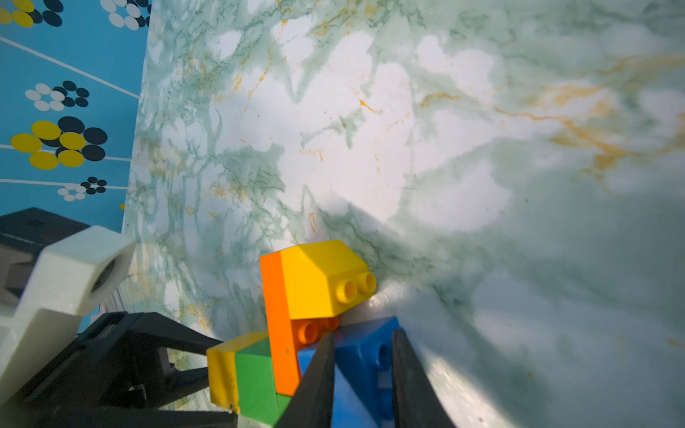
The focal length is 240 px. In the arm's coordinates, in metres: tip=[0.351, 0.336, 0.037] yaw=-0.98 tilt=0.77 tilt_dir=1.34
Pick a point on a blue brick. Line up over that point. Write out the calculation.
Blue brick: at (364, 355)
Spot straight below the gripper: (357, 345)
Offset right in the image ≈ 0.007 m
Offset up in the image ≈ 0.000 m
Image right, in the arm's axes = (cos(yaw), sin(yaw)) = (cos(-0.98), sin(-0.98)) = (0.557, -0.830)
Image up, in the arm's axes = (-sin(yaw), cos(yaw)) = (0.830, 0.557)
Move = offset right * image right + offset up * image up = 0.007 * (0.557, -0.830) + 0.000 * (0.830, 0.557) = (0.004, -0.006) m
New position = tip + move = (0.351, 0.336) + (0.004, -0.006) = (0.355, 0.330) m
Length of the move = sqrt(0.004^2 + (-0.006)^2) = 0.007 m
Lined up before the move (within 0.02 m)? 0.007 < 0.02, so yes
